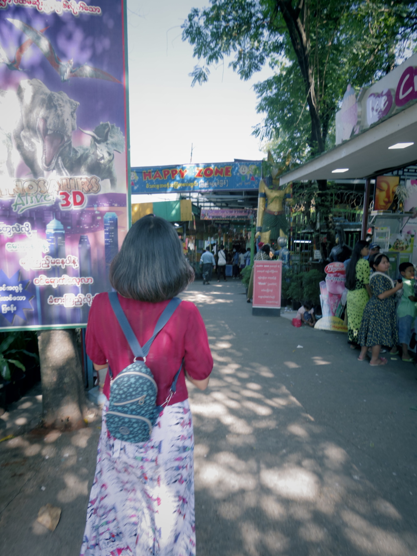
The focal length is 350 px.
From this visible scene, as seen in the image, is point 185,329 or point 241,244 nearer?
point 185,329

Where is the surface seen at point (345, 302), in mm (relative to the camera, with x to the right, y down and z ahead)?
(2739, 498, 6949)

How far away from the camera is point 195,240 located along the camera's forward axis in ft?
61.2

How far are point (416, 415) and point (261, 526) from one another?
92.6 inches

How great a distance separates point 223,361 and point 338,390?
175 centimetres

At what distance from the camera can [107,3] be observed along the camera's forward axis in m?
2.92

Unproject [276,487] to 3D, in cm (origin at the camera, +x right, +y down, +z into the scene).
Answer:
(51, 157, 260)

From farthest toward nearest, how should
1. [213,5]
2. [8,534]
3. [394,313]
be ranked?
[213,5] → [394,313] → [8,534]

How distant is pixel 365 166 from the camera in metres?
6.38

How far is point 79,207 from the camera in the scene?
303 centimetres

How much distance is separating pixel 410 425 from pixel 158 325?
3.25m

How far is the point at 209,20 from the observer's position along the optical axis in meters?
9.64

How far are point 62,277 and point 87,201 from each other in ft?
2.32

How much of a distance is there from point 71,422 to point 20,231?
1834 mm

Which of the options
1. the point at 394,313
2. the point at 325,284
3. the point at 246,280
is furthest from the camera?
the point at 246,280

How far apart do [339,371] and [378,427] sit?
1.47 metres

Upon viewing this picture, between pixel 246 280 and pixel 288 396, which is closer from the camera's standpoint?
pixel 288 396

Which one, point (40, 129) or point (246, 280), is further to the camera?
point (246, 280)

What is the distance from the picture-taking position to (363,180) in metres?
9.51

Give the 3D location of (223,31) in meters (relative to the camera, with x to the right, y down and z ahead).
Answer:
(0.42, -6.91, 9.72)

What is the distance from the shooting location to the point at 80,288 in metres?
3.11

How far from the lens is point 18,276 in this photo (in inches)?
116

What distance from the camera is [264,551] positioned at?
6.78ft
